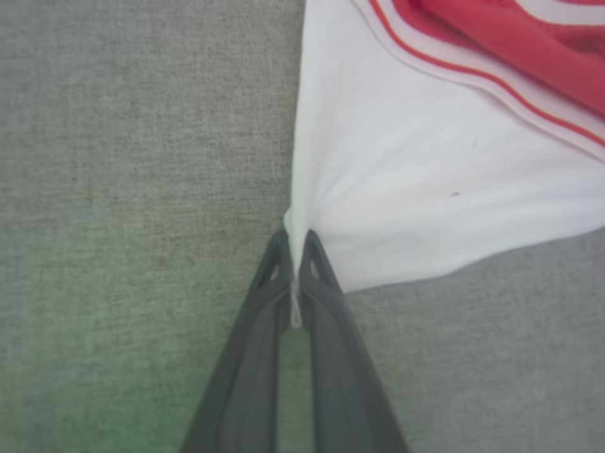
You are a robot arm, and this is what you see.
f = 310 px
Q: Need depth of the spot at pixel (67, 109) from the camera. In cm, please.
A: About 10.0 centimeters.
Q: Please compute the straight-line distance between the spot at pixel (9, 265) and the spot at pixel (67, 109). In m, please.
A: About 0.053 meters.
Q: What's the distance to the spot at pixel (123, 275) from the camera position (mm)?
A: About 97 millimeters.
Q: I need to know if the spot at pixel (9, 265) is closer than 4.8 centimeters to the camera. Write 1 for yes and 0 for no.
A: 0
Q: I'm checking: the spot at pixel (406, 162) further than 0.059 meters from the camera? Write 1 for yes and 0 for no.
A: 1
